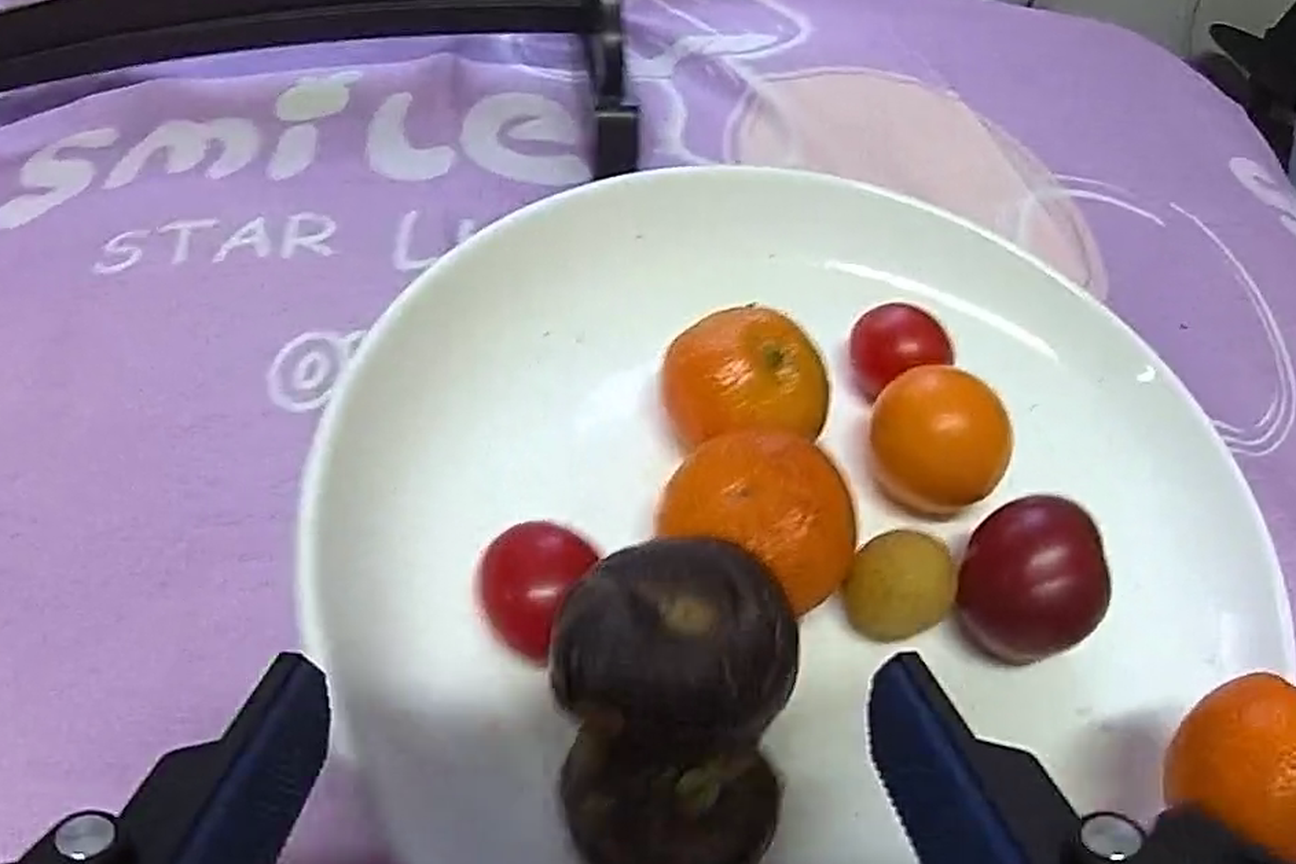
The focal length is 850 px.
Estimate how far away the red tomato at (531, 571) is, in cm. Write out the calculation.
Physical size ~ 2.6 cm
Edges: (498, 634), (557, 525)
Apparent size = sqrt((557 - 498)**2 + (634 - 525)**2) = 124 px
Distance from the camera = focal length * physical size / apparent size = 850 * 2.6 / 124 = 17.8 cm
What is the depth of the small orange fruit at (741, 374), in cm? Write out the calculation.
Physical size ~ 4.2 cm
Edges: (662, 380), (826, 369)
Apparent size = sqrt((826 - 662)**2 + (380 - 369)**2) = 164 px
Distance from the camera = focal length * physical size / apparent size = 850 * 4.2 / 164 = 21.8 cm
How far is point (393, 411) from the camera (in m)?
0.197
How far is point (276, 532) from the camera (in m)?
0.201
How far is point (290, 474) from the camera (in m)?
0.212
